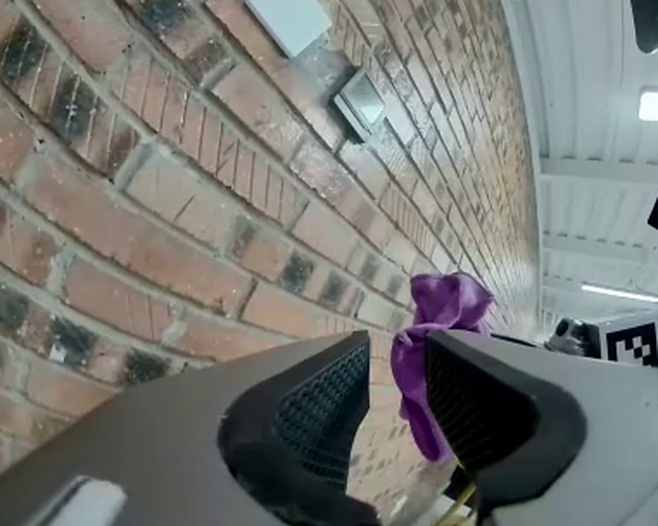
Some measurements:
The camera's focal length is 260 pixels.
Prompt: Depth check: is the spot at x=418, y=4 in front of the spot at x=297, y=373 from the camera's point of view?
1. Yes
2. No
Response: 2

Prompt: Depth check: is the spot at x=491, y=147 in front of the spot at x=461, y=342 from the camera's point of view?
1. Yes
2. No
Response: 2

Prompt: Depth check: is the spot at x=588, y=149 in front of the spot at x=273, y=69 from the camera's point of view?
1. Yes
2. No
Response: 2

Prompt: Estimate depth: the spot at x=579, y=197.
1. 950 millimetres
2. 1625 millimetres
3. 2780 millimetres
Response: 2

Prompt: I want to know how far the spot at x=418, y=4 is from the spot at x=297, y=373.
1. 633 millimetres
2. 911 millimetres
3. 1311 millimetres
4. 1887 millimetres
Response: 1

